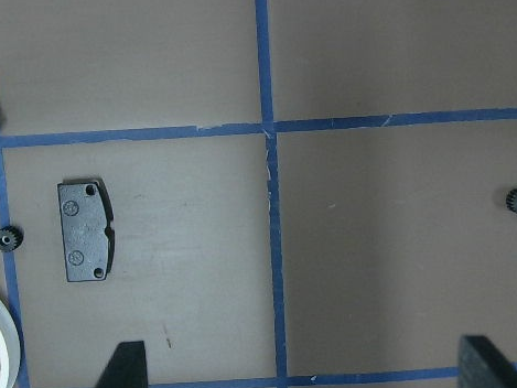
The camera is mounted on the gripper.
the small gear seen at (9, 238) left-right relation to gripper	left
fingers to the small gear seen at (9, 238) forward along the gripper's pointing direction	28 cm
